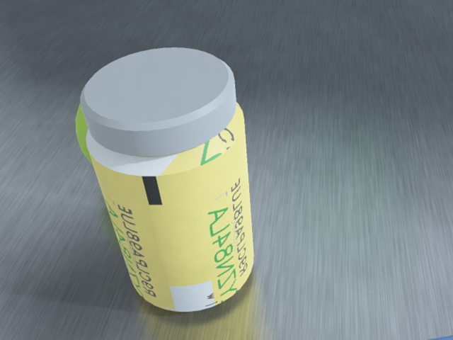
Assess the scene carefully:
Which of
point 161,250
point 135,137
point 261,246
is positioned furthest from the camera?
point 261,246

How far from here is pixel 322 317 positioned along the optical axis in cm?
22.9

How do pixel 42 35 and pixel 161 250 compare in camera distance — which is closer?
pixel 161 250

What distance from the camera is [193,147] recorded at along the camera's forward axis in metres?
0.176

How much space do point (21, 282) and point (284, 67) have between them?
259mm

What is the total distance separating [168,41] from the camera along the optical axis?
46.4 cm

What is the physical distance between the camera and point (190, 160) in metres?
0.178

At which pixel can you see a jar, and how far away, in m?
(173, 173), 0.176 m

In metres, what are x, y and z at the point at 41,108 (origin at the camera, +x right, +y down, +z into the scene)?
(-0.146, -0.049, 0.391)

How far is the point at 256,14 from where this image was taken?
495 millimetres

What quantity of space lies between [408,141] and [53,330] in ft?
0.782

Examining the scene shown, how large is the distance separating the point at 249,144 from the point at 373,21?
0.699 feet

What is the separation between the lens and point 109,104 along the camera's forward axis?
17.8 centimetres

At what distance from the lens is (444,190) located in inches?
11.21

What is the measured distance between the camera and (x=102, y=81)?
0.191 metres

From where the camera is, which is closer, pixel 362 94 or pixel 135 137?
pixel 135 137

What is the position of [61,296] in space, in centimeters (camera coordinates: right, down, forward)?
(-8.3, 6.4, 25.0)

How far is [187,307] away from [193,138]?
9.3cm
